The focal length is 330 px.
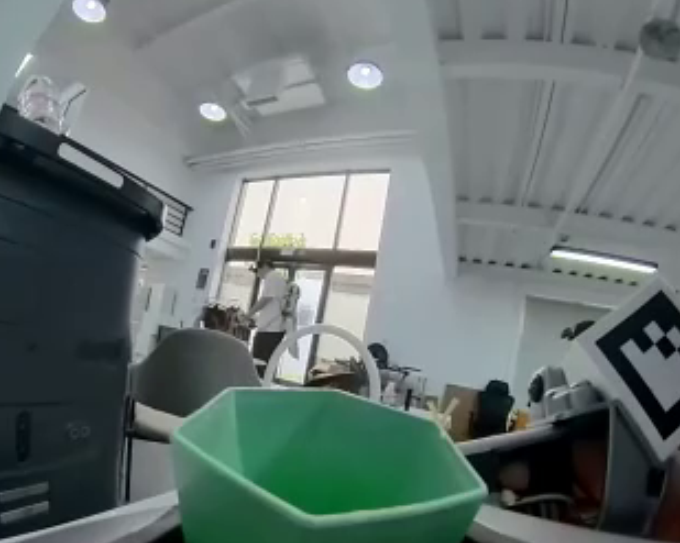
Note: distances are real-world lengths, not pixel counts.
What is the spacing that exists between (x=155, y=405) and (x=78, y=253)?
56.2 cm

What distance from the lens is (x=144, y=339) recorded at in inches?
236.61

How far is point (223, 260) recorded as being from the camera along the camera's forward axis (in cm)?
657.6

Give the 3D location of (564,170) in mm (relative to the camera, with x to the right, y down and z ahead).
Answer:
(1914, -924, 2638)

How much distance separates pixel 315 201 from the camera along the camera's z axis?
253.25 inches

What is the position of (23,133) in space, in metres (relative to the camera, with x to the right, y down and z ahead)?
(-0.416, -0.214, 0.333)

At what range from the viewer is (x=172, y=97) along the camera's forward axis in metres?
6.183

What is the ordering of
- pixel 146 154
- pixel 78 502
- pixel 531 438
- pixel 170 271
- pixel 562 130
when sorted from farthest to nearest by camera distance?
pixel 170 271, pixel 146 154, pixel 562 130, pixel 78 502, pixel 531 438

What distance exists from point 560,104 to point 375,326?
3890 mm

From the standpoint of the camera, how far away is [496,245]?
4.381m

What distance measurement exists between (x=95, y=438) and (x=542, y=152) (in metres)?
3.199

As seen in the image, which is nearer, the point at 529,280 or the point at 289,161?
the point at 529,280

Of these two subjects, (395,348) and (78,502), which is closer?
(78,502)

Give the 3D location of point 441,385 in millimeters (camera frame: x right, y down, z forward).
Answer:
(1536, 1655, 4661)

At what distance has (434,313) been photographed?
5.006 metres

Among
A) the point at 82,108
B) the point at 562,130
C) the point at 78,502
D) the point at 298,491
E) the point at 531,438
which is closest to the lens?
the point at 298,491

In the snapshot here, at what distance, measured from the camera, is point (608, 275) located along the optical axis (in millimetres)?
4427

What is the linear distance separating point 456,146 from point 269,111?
4.656 meters

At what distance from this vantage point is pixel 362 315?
18.158 feet

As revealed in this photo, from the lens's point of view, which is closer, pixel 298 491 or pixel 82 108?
pixel 298 491

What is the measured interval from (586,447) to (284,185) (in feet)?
22.857

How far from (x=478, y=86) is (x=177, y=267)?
6532mm

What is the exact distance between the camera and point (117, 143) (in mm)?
5318
